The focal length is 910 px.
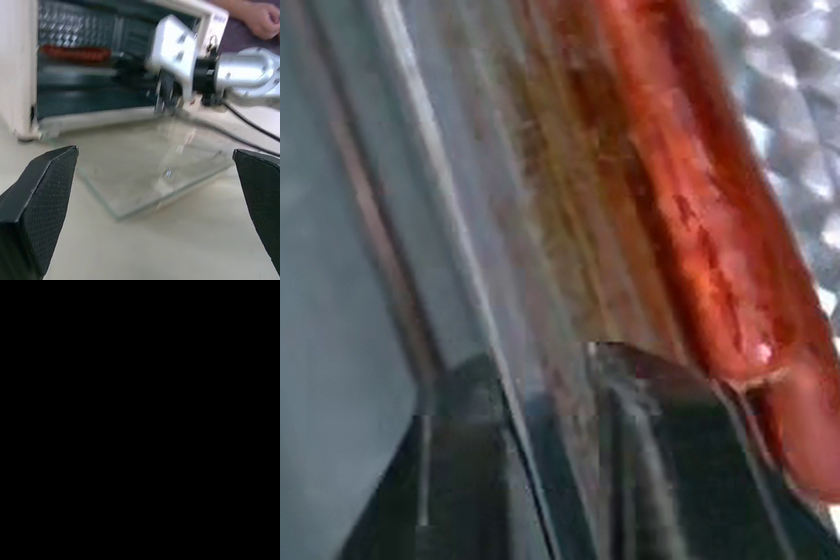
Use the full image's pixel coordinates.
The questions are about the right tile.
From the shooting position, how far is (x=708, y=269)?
142mm

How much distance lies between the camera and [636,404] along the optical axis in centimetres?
7.4

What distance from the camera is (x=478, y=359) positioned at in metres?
0.087

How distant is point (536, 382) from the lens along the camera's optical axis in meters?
0.087

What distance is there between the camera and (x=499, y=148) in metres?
0.107

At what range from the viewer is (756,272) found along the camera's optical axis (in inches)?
5.73

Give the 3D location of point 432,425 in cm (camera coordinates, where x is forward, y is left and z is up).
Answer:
(8.3, 1.2, -1.3)

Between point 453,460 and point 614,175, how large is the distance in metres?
0.067

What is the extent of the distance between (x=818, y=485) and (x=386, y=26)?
0.119 metres

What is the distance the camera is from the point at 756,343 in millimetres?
145

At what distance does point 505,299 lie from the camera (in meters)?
0.094

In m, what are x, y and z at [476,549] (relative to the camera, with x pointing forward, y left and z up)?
(0.067, 0.006, -0.020)
